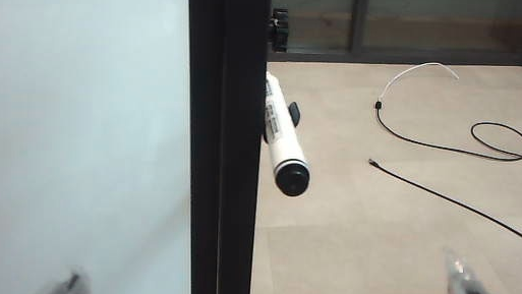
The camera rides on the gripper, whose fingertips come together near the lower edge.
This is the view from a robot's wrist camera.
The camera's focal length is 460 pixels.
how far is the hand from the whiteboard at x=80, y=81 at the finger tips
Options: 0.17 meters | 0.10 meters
0.17 meters

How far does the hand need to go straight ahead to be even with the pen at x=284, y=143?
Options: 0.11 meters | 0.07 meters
0.11 meters

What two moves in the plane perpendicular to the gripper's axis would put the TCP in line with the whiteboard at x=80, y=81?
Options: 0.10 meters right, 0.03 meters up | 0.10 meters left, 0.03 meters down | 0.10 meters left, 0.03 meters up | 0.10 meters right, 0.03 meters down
0.10 meters left, 0.03 meters down

